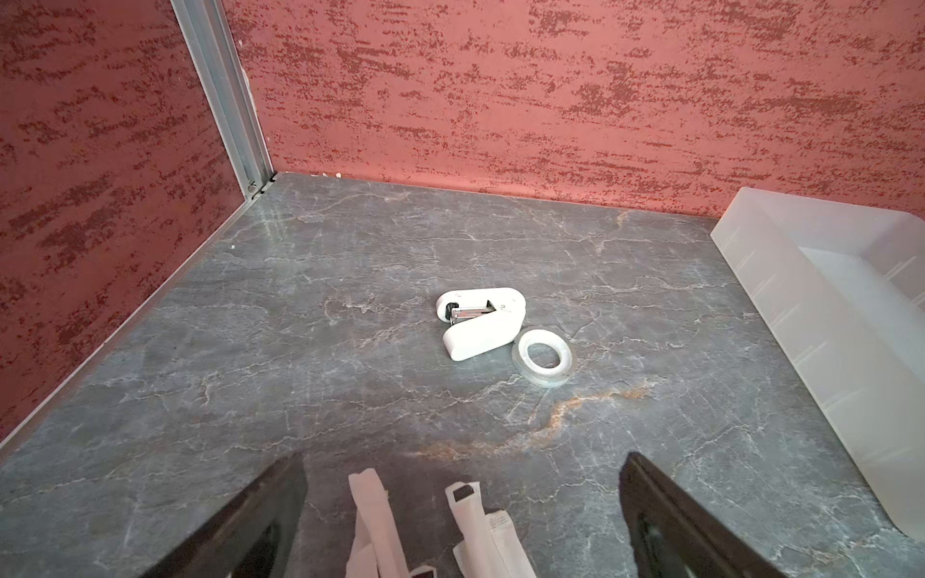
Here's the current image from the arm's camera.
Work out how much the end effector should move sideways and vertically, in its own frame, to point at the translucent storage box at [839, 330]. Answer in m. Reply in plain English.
Go 0.265 meters right and 0.039 meters down.
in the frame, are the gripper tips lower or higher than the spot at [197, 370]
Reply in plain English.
The gripper tips are lower in the frame.
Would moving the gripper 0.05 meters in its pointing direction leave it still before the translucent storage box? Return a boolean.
true
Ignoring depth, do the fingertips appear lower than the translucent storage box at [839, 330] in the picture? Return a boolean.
True.
